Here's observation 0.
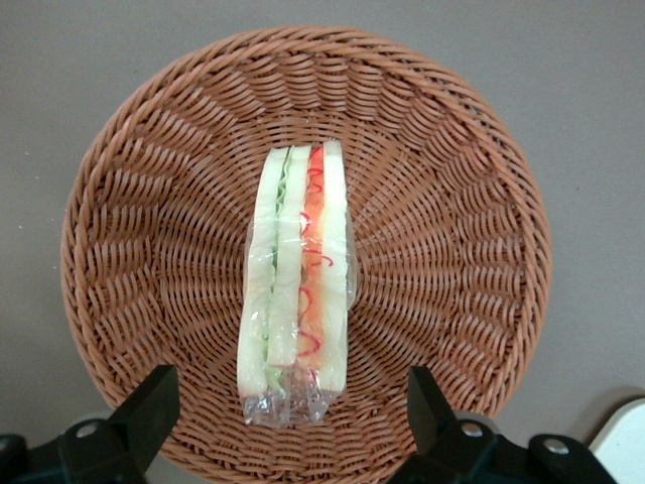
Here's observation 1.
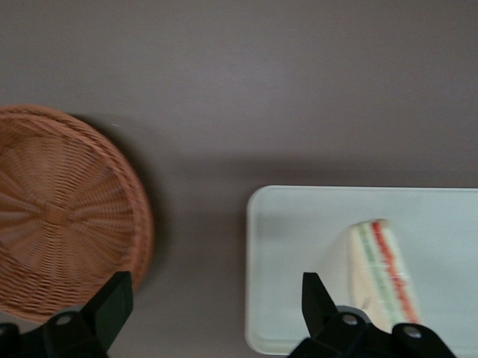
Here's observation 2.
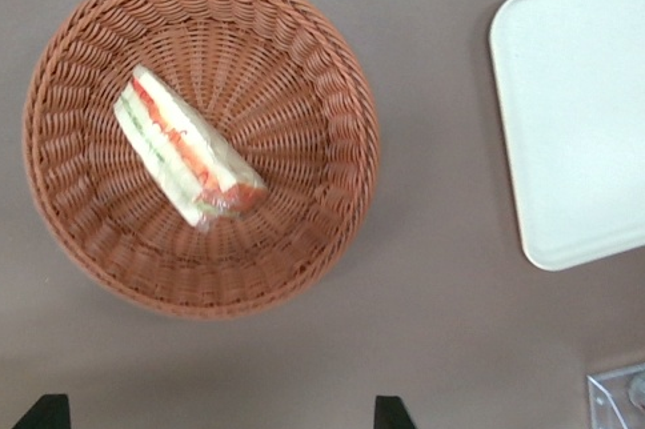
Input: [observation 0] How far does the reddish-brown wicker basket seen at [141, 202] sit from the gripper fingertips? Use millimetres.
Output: approx. 163mm
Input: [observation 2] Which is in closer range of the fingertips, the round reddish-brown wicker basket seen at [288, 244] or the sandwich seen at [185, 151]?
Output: the sandwich
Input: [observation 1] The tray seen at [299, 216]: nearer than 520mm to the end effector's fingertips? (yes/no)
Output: yes
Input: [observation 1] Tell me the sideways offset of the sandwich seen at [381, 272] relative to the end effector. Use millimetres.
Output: 185mm to the right
